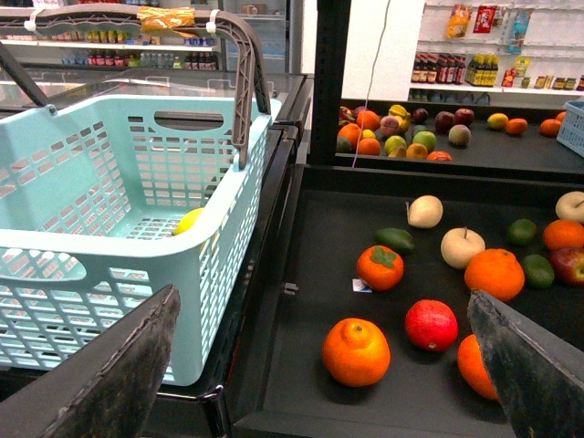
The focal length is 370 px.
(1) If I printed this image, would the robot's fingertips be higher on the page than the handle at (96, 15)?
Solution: no
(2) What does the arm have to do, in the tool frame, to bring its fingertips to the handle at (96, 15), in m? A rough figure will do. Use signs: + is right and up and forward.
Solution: -0.18, 0.07, 0.29
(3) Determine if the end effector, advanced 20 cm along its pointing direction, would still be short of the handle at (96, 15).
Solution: yes
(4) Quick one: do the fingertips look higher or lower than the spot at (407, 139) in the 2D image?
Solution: lower
